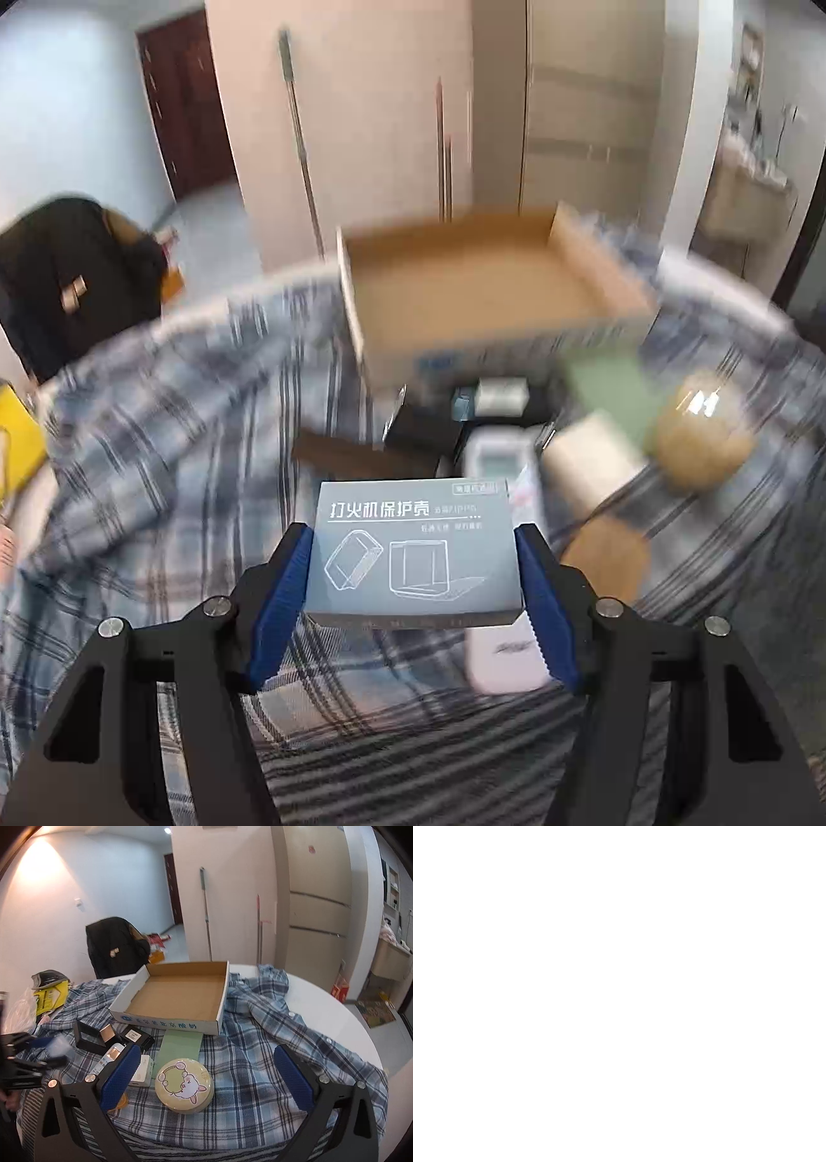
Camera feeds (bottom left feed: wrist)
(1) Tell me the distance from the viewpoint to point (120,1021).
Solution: 0.318 m
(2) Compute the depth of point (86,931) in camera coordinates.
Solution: 1.111 m
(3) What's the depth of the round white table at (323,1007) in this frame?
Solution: 0.300 m
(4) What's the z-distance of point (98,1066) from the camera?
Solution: 0.218 m
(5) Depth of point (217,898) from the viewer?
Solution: 1.301 m
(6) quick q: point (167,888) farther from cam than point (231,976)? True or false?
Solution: true
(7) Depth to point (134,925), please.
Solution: 2.475 m
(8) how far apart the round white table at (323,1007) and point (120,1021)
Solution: 0.468 m
